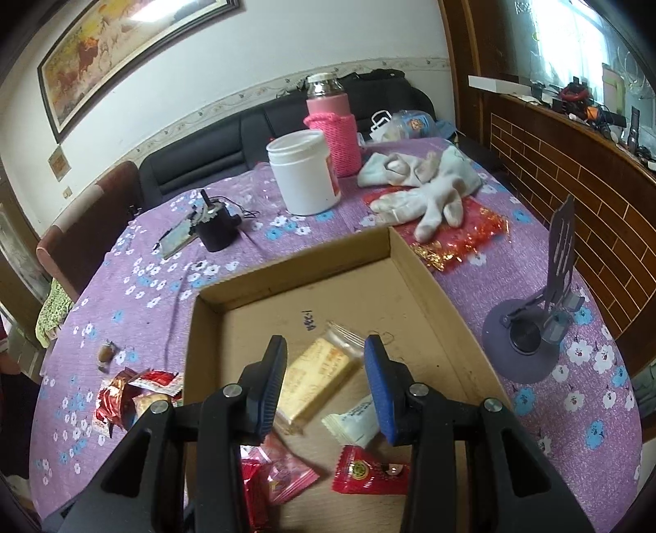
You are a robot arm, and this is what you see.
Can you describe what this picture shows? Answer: A two-fingered black gripper reaches toward an open cardboard box holding a few wrapped snacks, on a table cluttered with items such as gloves, a tub and a pink bottle.
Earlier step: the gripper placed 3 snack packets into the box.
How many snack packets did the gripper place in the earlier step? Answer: 3 packets
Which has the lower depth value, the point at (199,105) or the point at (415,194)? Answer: The point at (415,194)
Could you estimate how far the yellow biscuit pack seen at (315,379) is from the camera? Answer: Approx. 17.1 centimetres
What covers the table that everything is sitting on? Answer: A purple floral tablecloth
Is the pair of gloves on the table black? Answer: No, the gloves are white.
